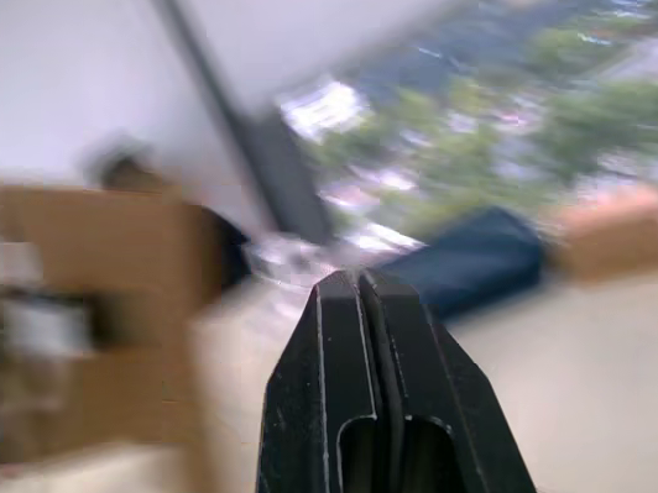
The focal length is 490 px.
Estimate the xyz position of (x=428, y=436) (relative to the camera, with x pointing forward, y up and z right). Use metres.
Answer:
(0.061, -0.024, 0.013)

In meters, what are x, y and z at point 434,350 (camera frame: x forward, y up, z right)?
(0.070, -0.015, 0.015)

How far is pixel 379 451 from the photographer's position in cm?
6.3

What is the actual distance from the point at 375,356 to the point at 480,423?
0.017 metres

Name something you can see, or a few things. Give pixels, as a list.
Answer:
- navy pouch [469, 258]

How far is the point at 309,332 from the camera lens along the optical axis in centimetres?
7.3

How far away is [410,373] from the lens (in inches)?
2.58

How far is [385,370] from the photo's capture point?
0.068 m

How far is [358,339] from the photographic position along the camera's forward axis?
0.071 meters

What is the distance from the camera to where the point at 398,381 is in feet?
0.212

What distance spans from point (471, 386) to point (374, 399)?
1.4 centimetres

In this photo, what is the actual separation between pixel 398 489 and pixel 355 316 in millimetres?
25

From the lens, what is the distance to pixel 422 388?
0.064 meters

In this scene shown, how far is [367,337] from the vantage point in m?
0.072
